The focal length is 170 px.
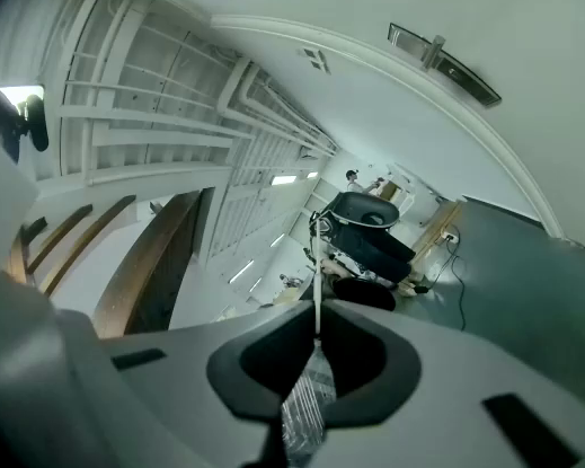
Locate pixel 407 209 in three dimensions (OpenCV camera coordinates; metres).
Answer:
(1.637, -0.337, 2.079)

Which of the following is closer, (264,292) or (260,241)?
(260,241)

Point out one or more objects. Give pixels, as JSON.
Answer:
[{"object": "slim silvery metal key", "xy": [310, 394]}, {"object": "dark rectangular door lock plate", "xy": [443, 64]}]

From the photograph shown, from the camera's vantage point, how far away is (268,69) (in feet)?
3.498

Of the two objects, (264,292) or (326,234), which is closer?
(326,234)

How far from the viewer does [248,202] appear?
10.721ft

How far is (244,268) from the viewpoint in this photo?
507.2 centimetres

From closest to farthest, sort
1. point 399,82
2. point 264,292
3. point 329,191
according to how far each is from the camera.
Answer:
point 399,82, point 329,191, point 264,292

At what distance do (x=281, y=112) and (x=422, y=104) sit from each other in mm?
2222

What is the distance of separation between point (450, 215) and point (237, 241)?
3886 mm

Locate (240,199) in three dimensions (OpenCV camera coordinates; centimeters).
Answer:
(-92.3, -60.4, 295.5)

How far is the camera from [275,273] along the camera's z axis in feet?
21.515

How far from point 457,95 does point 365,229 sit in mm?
856

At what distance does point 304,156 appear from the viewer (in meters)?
4.062

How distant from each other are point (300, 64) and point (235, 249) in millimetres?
3810

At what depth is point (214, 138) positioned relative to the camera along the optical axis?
4.627 ft

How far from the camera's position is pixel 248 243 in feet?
14.560

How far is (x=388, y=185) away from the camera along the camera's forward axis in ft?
9.869
